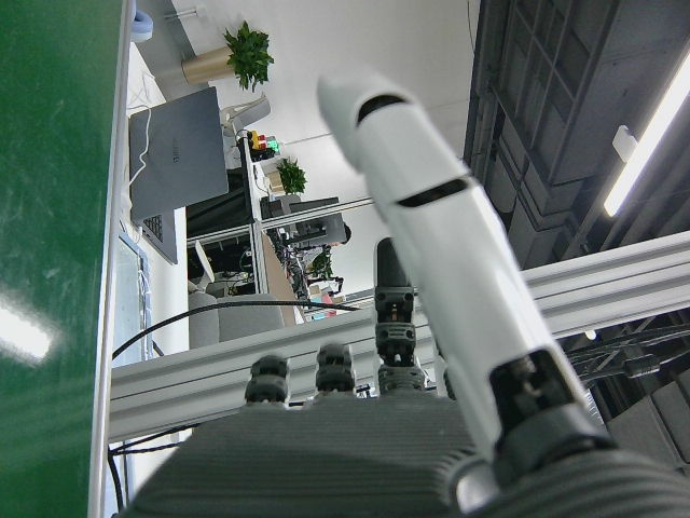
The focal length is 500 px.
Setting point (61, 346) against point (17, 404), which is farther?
point (61, 346)

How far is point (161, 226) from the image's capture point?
122.5 centimetres

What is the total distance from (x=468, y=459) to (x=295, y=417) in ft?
0.105

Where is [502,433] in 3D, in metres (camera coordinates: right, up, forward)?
(0.022, -0.023, 0.069)

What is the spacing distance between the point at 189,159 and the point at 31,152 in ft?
2.865

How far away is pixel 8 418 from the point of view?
222mm

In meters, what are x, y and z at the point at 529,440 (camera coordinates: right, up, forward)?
(0.024, -0.023, 0.066)

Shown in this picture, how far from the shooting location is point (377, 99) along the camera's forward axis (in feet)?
0.309

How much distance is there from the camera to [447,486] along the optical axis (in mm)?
71

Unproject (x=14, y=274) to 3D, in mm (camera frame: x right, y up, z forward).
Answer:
(-167, -6, 250)

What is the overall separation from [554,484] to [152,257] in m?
1.174

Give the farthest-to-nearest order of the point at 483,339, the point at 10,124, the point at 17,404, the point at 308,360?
the point at 308,360 > the point at 10,124 > the point at 17,404 > the point at 483,339

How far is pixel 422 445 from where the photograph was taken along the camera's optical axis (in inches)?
3.23

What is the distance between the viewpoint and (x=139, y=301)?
2.758 ft

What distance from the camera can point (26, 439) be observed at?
23.1 cm

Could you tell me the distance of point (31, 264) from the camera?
0.872 ft

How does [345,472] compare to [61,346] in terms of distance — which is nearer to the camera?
[345,472]

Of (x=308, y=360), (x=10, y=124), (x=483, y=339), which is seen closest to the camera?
(x=483, y=339)

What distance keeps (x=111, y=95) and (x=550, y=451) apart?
0.468m

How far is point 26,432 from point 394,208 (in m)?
0.233

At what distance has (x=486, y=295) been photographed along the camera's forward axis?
0.074 metres

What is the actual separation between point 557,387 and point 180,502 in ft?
0.183

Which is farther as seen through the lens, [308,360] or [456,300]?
[308,360]
